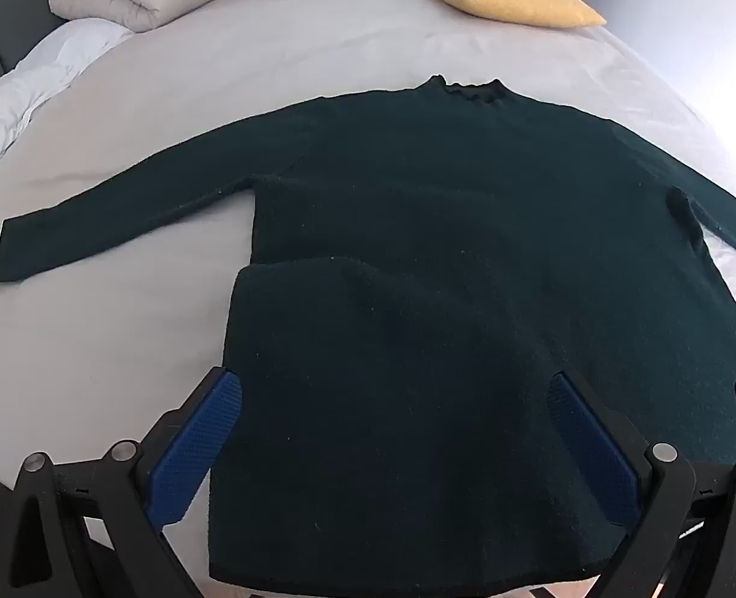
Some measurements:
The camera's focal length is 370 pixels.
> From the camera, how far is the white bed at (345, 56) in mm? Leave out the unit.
647
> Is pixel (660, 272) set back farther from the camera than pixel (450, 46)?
no
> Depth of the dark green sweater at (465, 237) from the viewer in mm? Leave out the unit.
322
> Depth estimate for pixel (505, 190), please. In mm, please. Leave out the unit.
361
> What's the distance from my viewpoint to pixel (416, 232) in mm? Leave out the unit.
323
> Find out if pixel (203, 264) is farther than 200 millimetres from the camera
yes
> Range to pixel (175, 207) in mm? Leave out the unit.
364
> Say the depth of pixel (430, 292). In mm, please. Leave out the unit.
296
